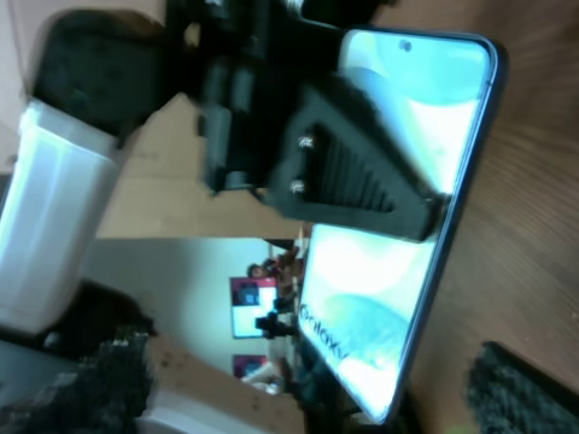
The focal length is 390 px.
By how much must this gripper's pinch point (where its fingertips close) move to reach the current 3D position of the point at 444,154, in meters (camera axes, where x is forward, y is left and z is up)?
(0.034, -0.045, 0.055)

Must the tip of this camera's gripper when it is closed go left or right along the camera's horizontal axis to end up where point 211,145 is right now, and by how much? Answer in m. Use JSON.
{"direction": "left", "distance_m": 0.042}

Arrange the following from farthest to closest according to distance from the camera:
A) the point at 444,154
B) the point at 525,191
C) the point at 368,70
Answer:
the point at 525,191
the point at 368,70
the point at 444,154

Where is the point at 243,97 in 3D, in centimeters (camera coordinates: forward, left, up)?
(16.2, 1.9, 4.9)

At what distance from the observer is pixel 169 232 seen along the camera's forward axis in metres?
1.06

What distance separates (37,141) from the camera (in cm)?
23.3

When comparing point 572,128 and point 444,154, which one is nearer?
point 444,154

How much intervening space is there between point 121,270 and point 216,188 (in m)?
3.71

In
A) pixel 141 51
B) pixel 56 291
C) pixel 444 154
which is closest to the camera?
pixel 444 154

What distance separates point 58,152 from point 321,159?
0.540ft

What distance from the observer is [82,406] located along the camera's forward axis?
2.63 inches

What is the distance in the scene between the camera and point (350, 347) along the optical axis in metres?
0.18

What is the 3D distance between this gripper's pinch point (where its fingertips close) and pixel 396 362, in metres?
0.07

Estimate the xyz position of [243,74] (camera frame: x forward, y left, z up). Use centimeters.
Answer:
(15.8, 1.8, 5.7)

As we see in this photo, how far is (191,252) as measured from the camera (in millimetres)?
3460

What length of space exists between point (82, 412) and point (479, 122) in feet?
0.40

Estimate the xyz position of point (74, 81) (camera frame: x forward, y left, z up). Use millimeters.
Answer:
(217, 114, 73)

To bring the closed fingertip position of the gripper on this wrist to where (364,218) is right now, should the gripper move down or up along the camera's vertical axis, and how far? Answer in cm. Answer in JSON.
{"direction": "up", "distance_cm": 3.4}

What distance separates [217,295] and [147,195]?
264.6 cm

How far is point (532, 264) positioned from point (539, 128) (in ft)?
0.29

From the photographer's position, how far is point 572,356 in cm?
21.0

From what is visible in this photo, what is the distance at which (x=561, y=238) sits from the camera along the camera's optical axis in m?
0.22

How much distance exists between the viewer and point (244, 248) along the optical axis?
133.04 inches

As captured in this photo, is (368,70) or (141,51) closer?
(368,70)

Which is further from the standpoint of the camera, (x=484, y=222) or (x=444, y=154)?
(x=484, y=222)

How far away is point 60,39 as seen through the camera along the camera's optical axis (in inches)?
8.22

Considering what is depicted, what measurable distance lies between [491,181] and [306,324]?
19.2 cm
